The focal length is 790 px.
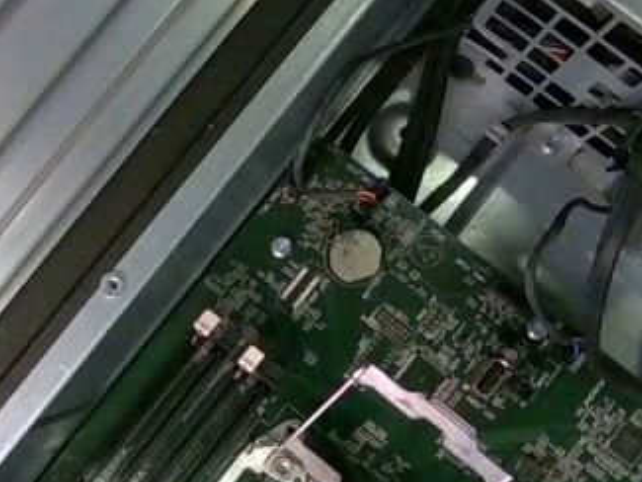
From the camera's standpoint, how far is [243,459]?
28.8 centimetres

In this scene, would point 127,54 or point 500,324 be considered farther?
point 127,54

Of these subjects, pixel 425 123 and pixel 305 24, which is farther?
pixel 425 123

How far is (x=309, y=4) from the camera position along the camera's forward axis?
0.515 ft

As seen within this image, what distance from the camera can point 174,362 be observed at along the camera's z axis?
290mm

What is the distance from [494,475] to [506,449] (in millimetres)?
51

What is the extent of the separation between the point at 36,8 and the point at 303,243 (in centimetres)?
15.9

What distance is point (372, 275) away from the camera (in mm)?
296

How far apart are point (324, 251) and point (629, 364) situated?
0.13 metres

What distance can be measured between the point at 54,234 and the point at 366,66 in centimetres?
14.8

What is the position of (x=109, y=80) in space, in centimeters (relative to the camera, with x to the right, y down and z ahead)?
(-9.1, -7.0, 33.2)

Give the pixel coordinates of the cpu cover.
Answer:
[433, 419]

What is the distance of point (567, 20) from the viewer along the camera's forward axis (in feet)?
0.85

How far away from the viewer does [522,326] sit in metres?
0.30

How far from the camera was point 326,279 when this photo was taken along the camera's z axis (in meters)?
0.30

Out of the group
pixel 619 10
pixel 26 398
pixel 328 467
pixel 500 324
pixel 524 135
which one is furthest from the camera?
pixel 524 135

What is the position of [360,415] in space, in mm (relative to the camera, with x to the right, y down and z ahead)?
(14, 66, 295)

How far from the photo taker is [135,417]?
0.29m
